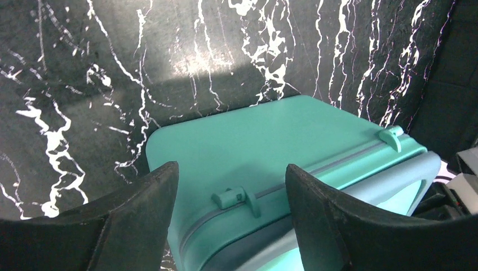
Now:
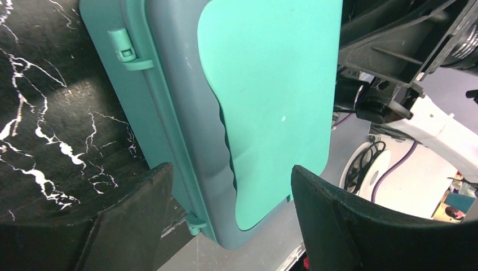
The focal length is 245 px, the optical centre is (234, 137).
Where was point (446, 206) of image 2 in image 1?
out of view
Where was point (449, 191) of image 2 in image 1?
out of view
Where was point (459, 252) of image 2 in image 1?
on the gripper
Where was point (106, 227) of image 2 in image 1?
on the gripper
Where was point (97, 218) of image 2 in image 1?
on the gripper
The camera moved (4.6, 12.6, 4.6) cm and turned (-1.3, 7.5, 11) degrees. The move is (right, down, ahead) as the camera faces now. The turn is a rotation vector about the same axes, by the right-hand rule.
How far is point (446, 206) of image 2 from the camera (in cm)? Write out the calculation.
Same point in image 1: out of view, so can't triangulate
Depth by eye ≈ 245.3 cm
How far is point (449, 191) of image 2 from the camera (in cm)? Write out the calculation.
Same point in image 1: out of view, so can't triangulate
Depth by eye ≈ 256.9 cm
